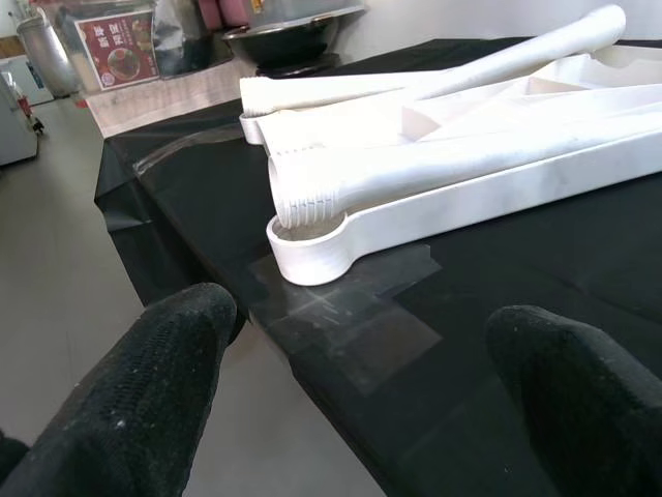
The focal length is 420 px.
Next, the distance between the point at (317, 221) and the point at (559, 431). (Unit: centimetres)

19.5 centimetres

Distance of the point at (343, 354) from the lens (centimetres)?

I'd say 22.4 centimetres.

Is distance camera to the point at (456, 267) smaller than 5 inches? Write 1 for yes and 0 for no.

0

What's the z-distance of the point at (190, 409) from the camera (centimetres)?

About 7.5 centimetres.

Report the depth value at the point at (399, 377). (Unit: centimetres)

Close to 20.5 centimetres.

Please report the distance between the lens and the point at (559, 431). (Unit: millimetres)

74 millimetres or so.

